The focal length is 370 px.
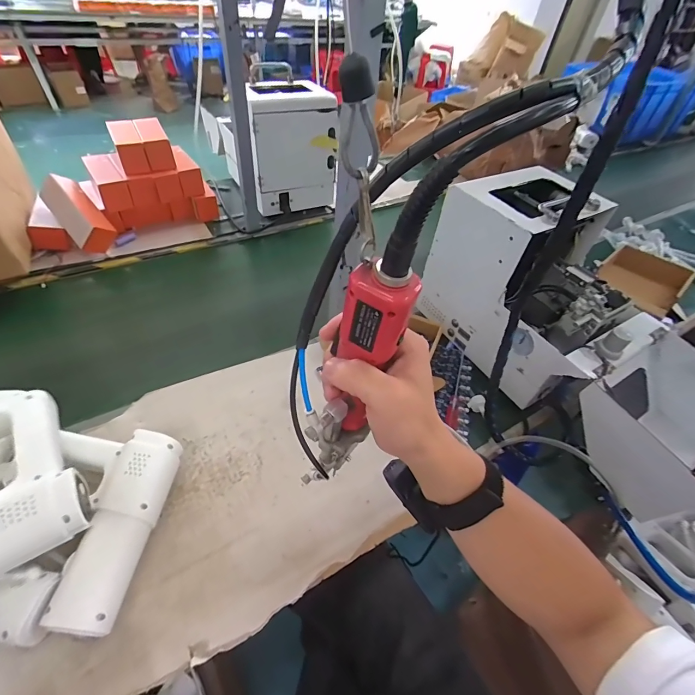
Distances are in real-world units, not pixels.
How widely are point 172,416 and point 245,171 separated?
56.9 cm

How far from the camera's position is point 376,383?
0.231 m

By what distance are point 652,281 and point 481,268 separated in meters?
0.763

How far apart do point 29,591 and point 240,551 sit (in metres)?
0.210

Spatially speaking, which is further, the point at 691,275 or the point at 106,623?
the point at 691,275

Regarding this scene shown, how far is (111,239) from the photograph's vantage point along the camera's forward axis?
2.655 feet

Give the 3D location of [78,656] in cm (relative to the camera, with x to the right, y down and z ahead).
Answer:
(-27.7, 31.9, 37.8)

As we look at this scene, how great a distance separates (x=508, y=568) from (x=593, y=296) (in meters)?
0.437

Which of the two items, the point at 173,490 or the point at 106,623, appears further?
the point at 173,490

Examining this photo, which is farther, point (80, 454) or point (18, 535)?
point (80, 454)

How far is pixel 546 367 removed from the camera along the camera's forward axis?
56.1cm

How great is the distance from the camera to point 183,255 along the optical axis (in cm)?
86.4

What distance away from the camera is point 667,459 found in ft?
1.491

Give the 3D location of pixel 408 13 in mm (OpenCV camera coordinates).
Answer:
(160, -870, 957)

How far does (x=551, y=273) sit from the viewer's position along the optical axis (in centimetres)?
59.2

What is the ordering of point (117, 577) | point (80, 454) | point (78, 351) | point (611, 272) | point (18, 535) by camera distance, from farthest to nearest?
1. point (611, 272)
2. point (78, 351)
3. point (80, 454)
4. point (117, 577)
5. point (18, 535)

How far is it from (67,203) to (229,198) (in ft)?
1.510

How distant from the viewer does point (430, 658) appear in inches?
19.55

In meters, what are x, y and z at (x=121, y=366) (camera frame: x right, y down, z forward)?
(-0.469, 0.040, 0.764)

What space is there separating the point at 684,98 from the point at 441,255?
1319 mm

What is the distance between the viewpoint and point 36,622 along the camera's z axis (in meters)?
0.358

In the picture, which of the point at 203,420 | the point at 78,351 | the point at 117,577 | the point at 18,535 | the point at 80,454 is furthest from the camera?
the point at 78,351

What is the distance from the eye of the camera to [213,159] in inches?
46.72
